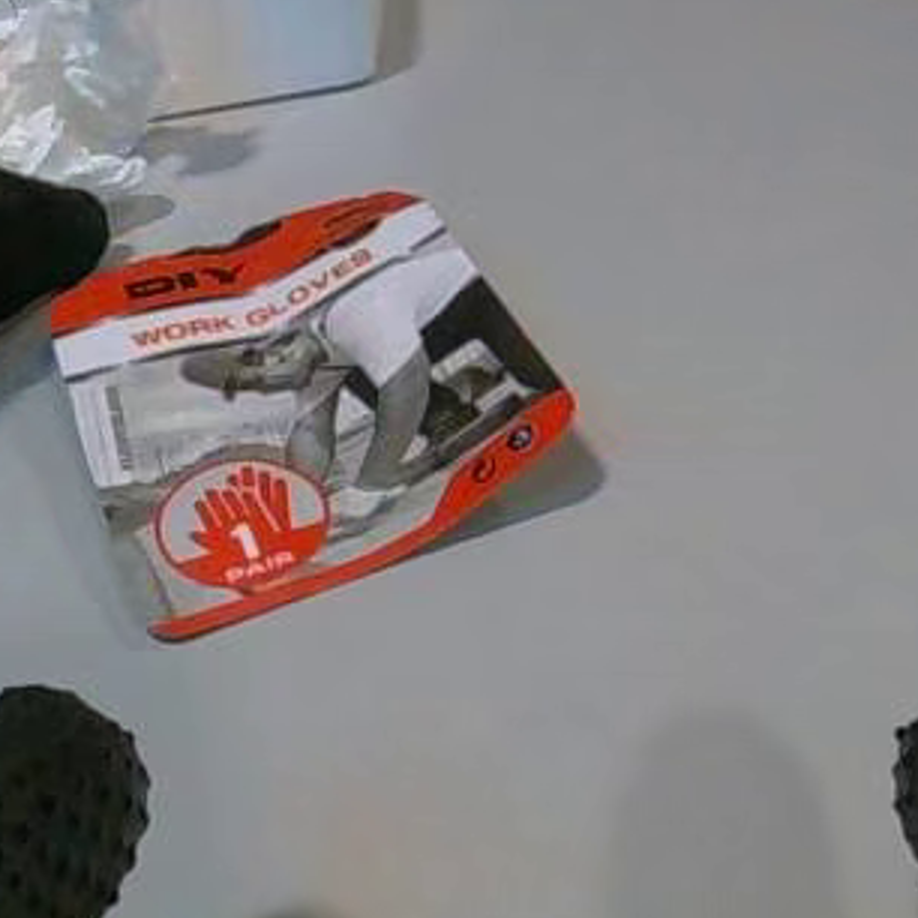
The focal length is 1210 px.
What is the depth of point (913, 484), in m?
0.172
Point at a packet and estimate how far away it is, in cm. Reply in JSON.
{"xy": [304, 394], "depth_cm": 19.6}
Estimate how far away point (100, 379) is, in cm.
20.0
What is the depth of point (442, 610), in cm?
17.0
